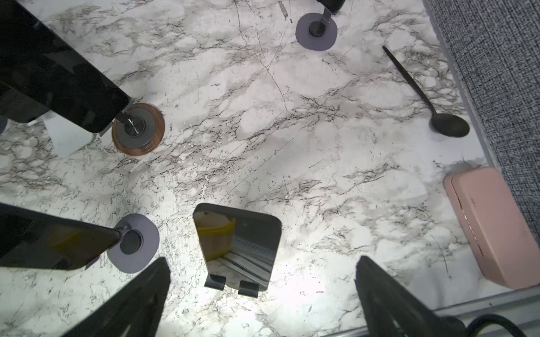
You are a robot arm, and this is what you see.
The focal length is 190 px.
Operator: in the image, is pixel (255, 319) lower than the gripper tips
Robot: Yes.
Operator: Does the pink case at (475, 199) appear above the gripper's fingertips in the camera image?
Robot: Yes.
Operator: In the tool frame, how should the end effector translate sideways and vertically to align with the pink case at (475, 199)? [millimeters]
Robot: Move the gripper 331 millimetres to the right and 92 millimetres down.
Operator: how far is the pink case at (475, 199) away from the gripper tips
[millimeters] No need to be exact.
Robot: Distance is 382 millimetres.
